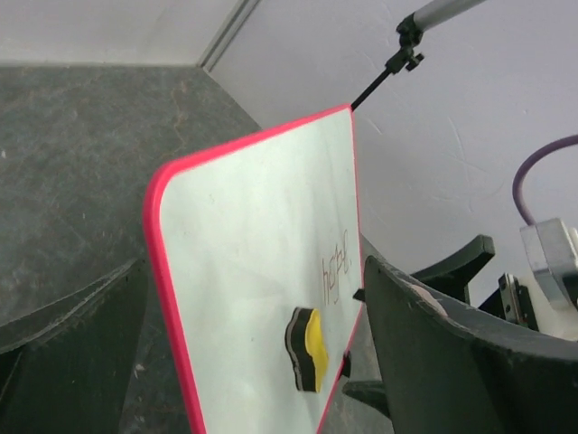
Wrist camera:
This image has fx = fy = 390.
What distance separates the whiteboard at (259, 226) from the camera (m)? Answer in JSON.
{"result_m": 0.256}

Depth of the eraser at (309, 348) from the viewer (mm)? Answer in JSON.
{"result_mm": 305}

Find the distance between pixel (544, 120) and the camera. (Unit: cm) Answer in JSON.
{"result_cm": 70.8}

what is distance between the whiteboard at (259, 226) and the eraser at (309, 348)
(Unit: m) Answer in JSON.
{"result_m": 0.113}

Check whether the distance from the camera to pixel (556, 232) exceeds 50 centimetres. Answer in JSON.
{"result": false}

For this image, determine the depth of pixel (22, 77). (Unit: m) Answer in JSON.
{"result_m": 0.445}

